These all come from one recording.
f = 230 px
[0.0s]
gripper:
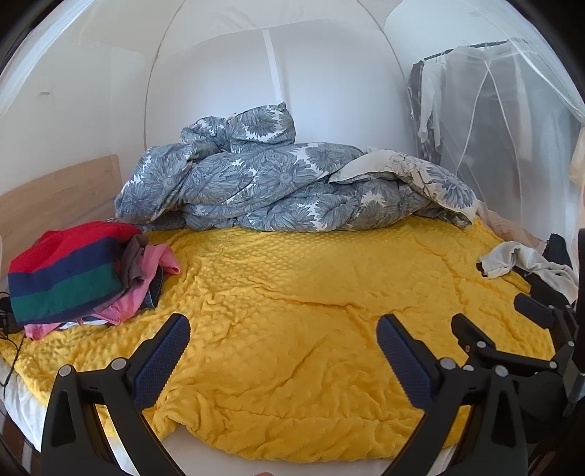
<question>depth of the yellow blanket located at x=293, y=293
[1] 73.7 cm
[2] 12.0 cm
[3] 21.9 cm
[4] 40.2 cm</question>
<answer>[4]</answer>
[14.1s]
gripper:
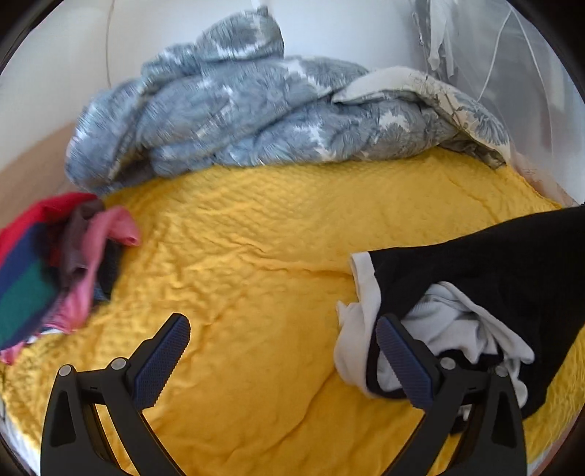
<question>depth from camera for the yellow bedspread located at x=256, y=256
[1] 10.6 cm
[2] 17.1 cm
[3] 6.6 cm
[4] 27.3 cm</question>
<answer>[4]</answer>
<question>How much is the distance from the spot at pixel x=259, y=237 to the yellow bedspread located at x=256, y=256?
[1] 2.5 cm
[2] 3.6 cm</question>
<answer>[2]</answer>
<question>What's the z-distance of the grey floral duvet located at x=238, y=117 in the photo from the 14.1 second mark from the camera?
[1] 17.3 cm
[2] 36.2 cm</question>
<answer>[2]</answer>
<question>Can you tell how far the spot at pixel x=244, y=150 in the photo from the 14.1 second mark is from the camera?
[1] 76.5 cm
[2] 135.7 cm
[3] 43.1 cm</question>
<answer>[3]</answer>
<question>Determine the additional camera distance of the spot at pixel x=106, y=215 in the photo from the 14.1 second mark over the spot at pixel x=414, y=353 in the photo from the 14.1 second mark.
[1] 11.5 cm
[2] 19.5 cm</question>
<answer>[2]</answer>
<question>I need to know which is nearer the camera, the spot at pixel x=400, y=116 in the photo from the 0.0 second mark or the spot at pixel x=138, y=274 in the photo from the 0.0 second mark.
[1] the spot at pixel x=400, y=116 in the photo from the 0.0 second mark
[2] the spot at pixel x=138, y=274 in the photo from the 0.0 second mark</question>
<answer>[2]</answer>
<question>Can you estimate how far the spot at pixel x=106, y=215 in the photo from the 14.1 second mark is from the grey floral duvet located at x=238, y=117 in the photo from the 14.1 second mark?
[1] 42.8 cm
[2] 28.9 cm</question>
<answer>[2]</answer>
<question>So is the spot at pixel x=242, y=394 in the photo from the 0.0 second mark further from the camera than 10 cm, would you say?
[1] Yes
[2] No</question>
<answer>[1]</answer>
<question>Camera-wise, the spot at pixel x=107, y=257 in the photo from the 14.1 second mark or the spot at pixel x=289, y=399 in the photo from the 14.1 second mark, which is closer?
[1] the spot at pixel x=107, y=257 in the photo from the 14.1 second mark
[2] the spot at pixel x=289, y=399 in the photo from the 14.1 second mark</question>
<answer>[2]</answer>
